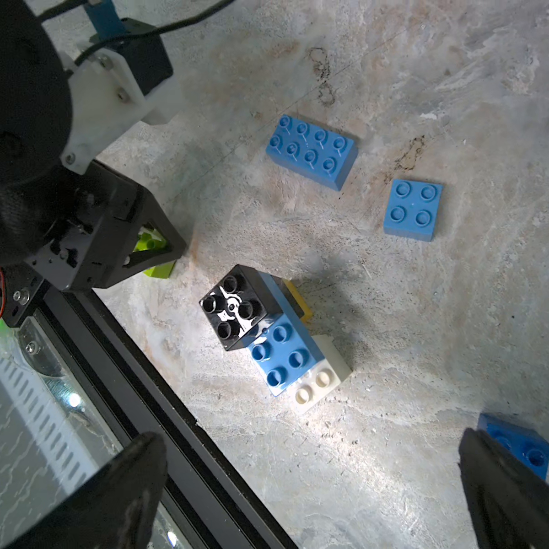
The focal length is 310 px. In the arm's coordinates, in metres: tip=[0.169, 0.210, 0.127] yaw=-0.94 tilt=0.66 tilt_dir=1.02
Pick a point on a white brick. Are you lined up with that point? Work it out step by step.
White brick: at (323, 380)
Going straight down, the gripper lands at: (359, 375)
Error right in the image ≈ -0.020 m
Error up in the image ≈ 0.001 m
Image right, in the arm's axes = (cos(yaw), sin(yaw)) = (cos(-0.94), sin(-0.94)) = (0.590, -0.808)
Image up, in the arm's axes = (-sin(yaw), cos(yaw)) = (0.808, 0.590)
Move = error right × image right + error up × image up = -0.020 × (0.590, -0.808) + 0.001 × (0.808, 0.590) = (-0.011, 0.017) m
New position = tip + move = (0.169, 0.210) + (-0.011, 0.017) = (0.158, 0.227) m
Distance to move = √((-0.011)² + 0.017²) = 0.02025 m
Lined up (within 0.02 m)? 0.02025 ≥ 0.02, so no
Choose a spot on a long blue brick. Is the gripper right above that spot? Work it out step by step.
Long blue brick: at (283, 354)
Going straight down, the gripper lands at: (359, 375)
Error right in the image ≈ -0.035 m
Error up in the image ≈ 0.018 m
Image right, in the arm's axes = (cos(yaw), sin(yaw)) = (cos(-0.94), sin(-0.94)) = (0.590, -0.808)
Image up, in the arm's axes = (-sin(yaw), cos(yaw)) = (0.808, 0.590)
Move = error right × image right + error up × image up = -0.035 × (0.590, -0.808) + 0.018 × (0.808, 0.590) = (-0.006, 0.039) m
New position = tip + move = (0.169, 0.210) + (-0.006, 0.039) = (0.163, 0.249) m
Distance to move = √((-0.006)² + 0.039²) = 0.039 m
Lined up (within 0.02 m)? 0.039 ≥ 0.02, so no
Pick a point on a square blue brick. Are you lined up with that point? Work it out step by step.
Square blue brick: at (411, 209)
Going straight down, the gripper lands at: (359, 375)
Error right in the image ≈ 0.038 m
Error up in the image ≈ 0.102 m
Image right, in the arm's axes = (cos(yaw), sin(yaw)) = (cos(-0.94), sin(-0.94)) = (0.590, -0.808)
Image up, in the arm's axes = (-sin(yaw), cos(yaw)) = (0.808, 0.590)
Move = error right × image right + error up × image up = 0.038 × (0.590, -0.808) + 0.102 × (0.808, 0.590) = (0.105, 0.029) m
New position = tip + move = (0.169, 0.210) + (0.105, 0.029) = (0.274, 0.239) m
Distance to move = √(0.105² + 0.029²) = 0.109 m
Lined up (within 0.02 m)? 0.109 ≥ 0.02, so no
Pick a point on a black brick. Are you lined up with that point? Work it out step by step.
Black brick: at (233, 306)
Going straight down, the gripper lands at: (359, 375)
Error right in the image ≈ -0.060 m
Error up in the image ≈ 0.042 m
Image right, in the arm's axes = (cos(yaw), sin(yaw)) = (cos(-0.94), sin(-0.94)) = (0.590, -0.808)
Image up, in the arm's axes = (-sin(yaw), cos(yaw)) = (0.808, 0.590)
Move = error right × image right + error up × image up = -0.060 × (0.590, -0.808) + 0.042 × (0.808, 0.590) = (-0.001, 0.073) m
New position = tip + move = (0.169, 0.210) + (-0.001, 0.073) = (0.168, 0.283) m
Distance to move = √((-0.001)² + 0.073²) = 0.073 m
Lined up (within 0.02 m)? 0.073 ≥ 0.02, so no
